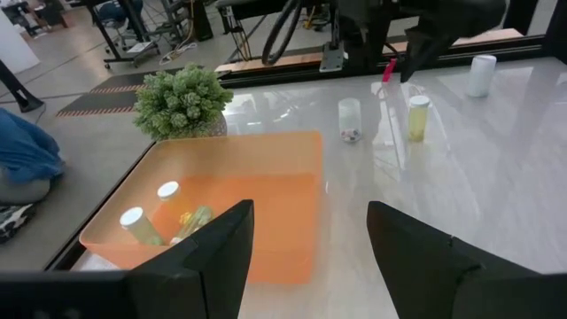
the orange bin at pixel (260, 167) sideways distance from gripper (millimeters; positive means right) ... -48
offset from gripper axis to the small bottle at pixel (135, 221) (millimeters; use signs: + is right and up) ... -178, -115
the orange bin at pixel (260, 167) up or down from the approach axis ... down
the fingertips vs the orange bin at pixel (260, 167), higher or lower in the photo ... lower
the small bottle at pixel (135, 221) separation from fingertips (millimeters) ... 277
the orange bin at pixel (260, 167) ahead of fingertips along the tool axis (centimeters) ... 29.7
